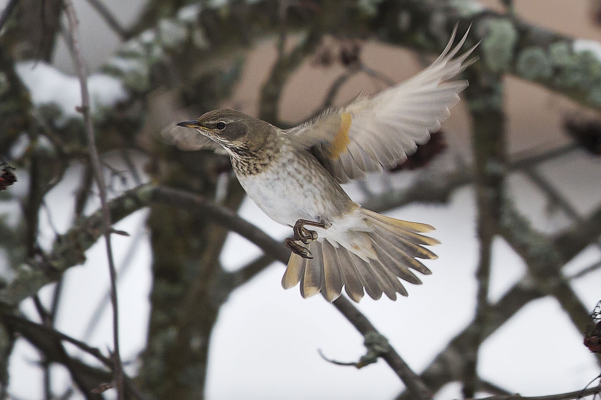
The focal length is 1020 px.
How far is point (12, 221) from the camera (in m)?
1.16
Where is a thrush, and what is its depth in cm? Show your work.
Pixel: (331, 163)
Edges: (281, 223), (475, 46)
Size in the image = sqrt((475 - 281)^2 + (223 - 46)^2) = 263 px
True size: about 21.5 cm
Distance from the camera = focal length * true size / size in the image = 1020 * 21.5 / 263 = 83.4 cm
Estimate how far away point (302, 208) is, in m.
0.83
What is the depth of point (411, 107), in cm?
77.3
